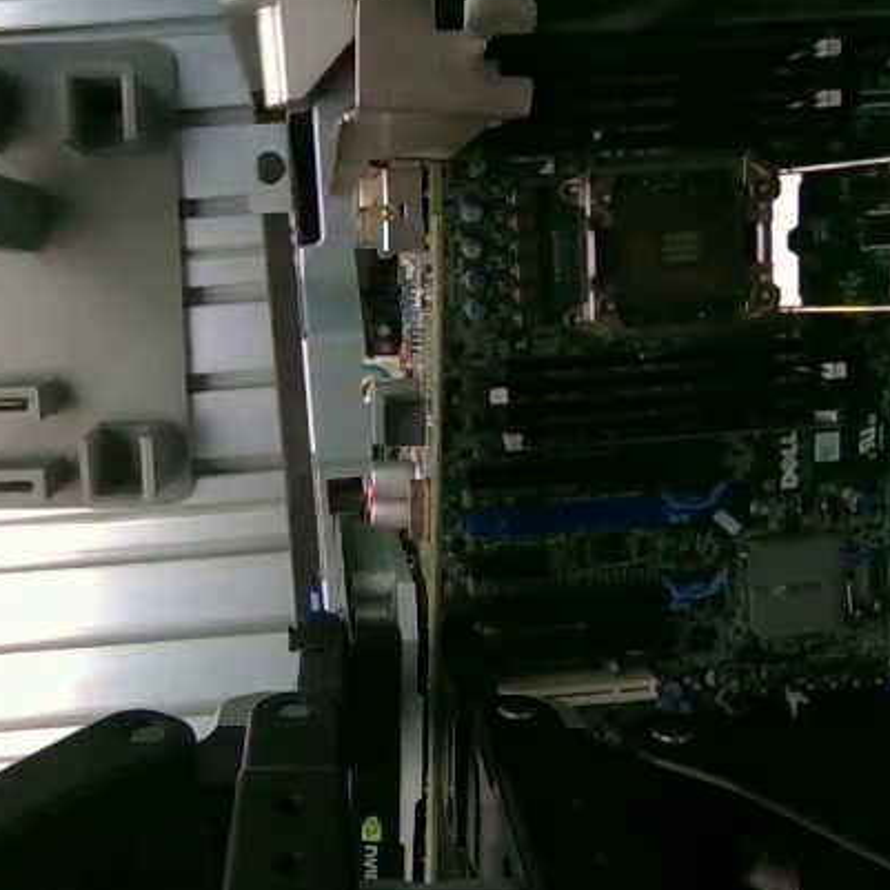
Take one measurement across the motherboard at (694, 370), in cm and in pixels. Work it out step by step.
True span ≈ 25.2 cm
Endpoints: (691, 707), (696, 158)
Span in pixels = sqrt((696 - 691)^2 + (707 - 158)^2) = 549 px
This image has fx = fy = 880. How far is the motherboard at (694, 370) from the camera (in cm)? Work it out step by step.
Distance = focal length * true span / span in pixels = 880 * 25.2 / 549 = 40.4 cm
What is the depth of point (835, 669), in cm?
41.0
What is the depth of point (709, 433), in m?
0.39
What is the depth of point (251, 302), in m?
0.40
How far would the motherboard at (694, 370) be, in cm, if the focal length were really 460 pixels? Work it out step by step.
Distance = focal length * true span / span in pixels = 460 * 25.2 / 549 = 21.1 cm
